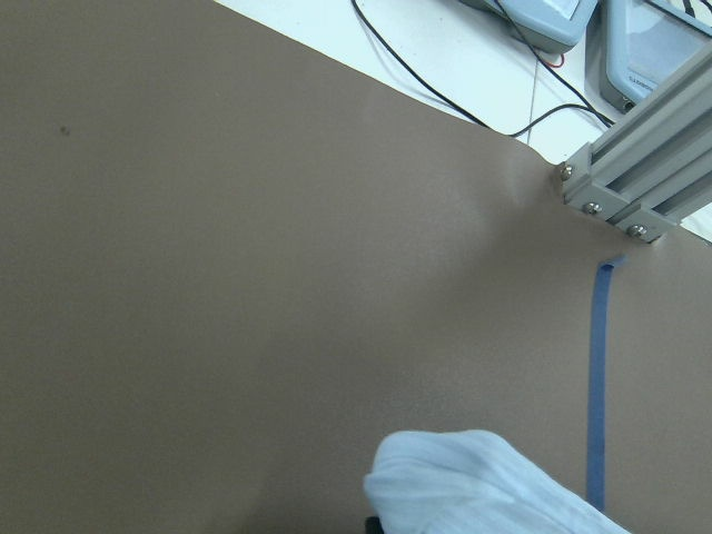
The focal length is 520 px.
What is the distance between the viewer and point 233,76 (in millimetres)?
267

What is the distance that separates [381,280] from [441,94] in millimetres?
296

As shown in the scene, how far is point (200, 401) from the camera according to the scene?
19.3 centimetres

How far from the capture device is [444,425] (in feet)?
0.726

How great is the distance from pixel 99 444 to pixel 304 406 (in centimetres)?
7.3

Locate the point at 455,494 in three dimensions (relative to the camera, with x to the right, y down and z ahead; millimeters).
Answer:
(37, 84, 194)

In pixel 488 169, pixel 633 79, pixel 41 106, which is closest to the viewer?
pixel 41 106

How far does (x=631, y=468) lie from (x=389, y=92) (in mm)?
232

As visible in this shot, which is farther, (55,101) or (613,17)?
(613,17)

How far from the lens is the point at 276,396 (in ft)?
0.665

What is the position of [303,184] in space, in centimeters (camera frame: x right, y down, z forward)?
(-2.6, -4.2, 25.2)

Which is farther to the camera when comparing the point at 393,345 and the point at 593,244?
the point at 593,244

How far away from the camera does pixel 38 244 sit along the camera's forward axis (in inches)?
7.79

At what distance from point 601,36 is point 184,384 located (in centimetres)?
62.3

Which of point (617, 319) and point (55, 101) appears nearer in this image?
point (55, 101)

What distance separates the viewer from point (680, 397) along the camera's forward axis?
0.894 feet

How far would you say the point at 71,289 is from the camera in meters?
0.194

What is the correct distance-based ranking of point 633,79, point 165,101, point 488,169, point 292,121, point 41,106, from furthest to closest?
point 633,79 > point 488,169 > point 292,121 > point 165,101 > point 41,106

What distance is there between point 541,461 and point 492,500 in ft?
0.143

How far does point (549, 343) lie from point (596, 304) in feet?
0.154

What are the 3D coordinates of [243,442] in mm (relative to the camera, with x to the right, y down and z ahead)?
(-42, 64, 191)

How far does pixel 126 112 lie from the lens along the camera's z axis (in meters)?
0.236

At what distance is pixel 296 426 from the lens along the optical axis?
7.88 inches
